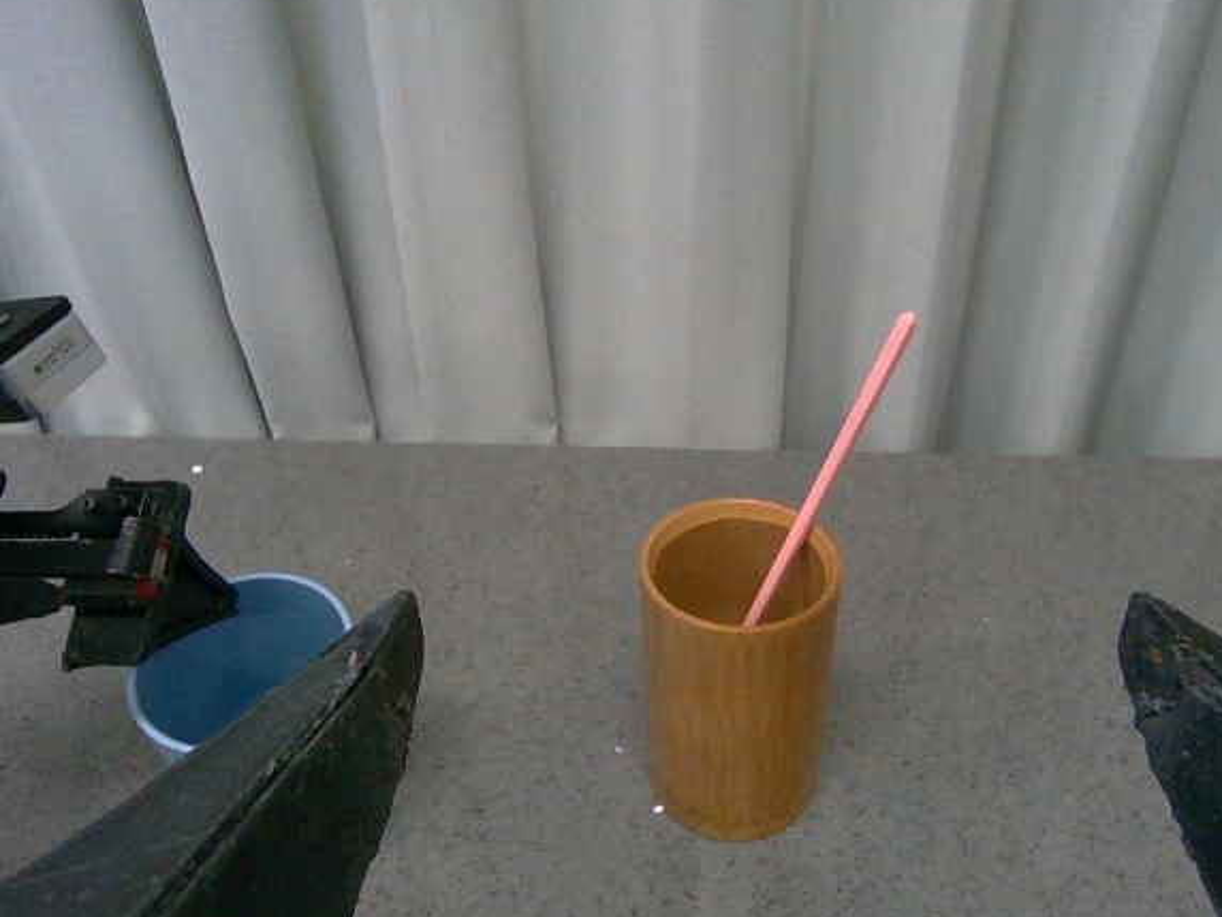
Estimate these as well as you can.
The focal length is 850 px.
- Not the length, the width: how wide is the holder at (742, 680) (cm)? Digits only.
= 7.3
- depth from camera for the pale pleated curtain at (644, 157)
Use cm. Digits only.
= 54.7
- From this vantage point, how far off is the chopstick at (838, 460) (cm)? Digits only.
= 34.8
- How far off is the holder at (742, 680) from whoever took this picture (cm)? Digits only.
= 31.9
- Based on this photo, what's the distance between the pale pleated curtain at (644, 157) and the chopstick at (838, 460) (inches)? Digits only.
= 11.3
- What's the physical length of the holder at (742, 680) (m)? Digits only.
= 0.147
